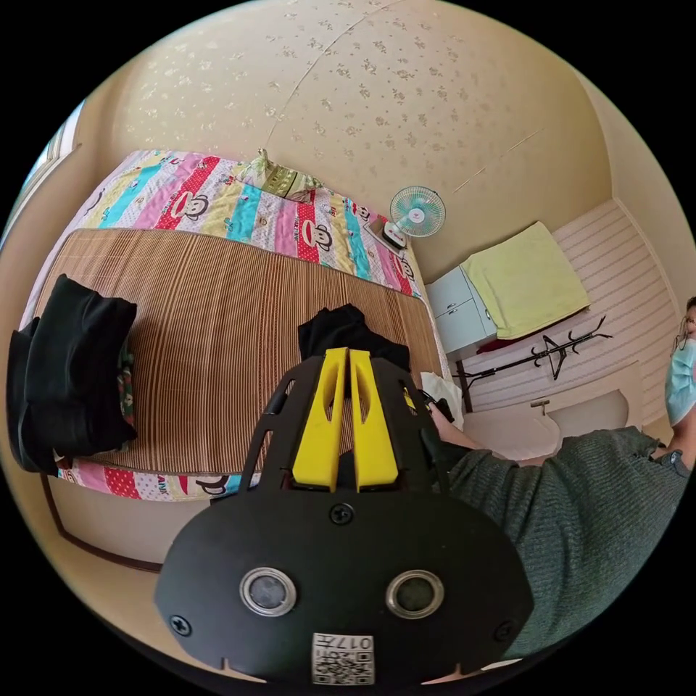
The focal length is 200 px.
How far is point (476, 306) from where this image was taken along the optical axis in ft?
5.827

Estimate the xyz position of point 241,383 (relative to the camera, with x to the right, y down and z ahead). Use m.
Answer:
(-0.318, 0.083, 0.538)

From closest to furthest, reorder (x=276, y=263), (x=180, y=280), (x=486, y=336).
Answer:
(x=180, y=280) → (x=276, y=263) → (x=486, y=336)

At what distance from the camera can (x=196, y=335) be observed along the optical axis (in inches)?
19.45

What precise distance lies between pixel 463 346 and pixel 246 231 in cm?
203.2

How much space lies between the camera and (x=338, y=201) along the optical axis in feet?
3.687

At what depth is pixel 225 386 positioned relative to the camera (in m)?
0.506

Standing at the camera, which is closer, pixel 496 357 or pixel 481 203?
pixel 481 203

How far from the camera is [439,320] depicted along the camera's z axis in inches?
83.14

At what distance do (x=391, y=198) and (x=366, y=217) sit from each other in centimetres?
26.6

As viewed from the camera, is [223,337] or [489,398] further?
[489,398]

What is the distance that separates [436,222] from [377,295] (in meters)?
0.691

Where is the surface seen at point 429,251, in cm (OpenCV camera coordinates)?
(77.7, -103.6, 179.5)

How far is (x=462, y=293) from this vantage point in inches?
75.19

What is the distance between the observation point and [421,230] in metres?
1.163

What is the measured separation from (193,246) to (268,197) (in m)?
0.533

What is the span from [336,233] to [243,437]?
1.058 metres

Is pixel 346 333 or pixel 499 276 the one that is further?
pixel 499 276

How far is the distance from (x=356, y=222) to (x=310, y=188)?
37.0 centimetres

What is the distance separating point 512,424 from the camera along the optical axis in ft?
5.575

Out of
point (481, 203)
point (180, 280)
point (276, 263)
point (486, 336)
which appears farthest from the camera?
point (486, 336)

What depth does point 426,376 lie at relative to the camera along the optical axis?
988 mm

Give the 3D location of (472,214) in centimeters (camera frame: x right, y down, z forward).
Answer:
(105.7, -123.3, 134.2)
